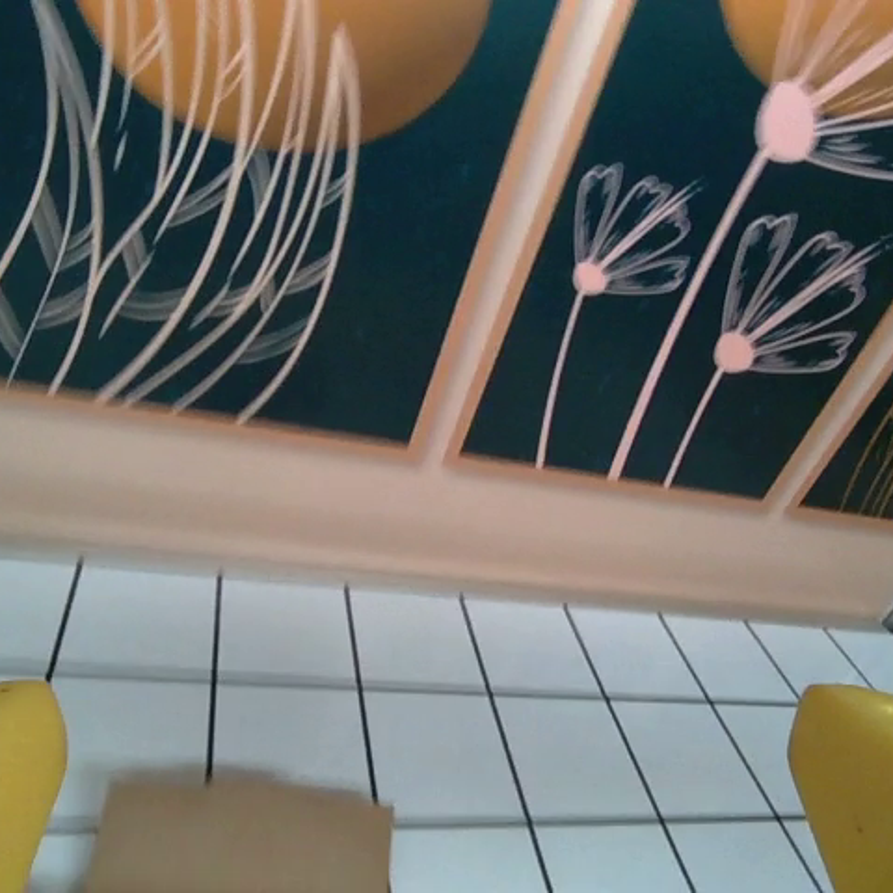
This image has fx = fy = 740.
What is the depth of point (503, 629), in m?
0.60
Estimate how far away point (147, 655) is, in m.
0.48
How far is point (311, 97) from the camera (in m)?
0.43
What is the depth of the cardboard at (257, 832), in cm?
40.8
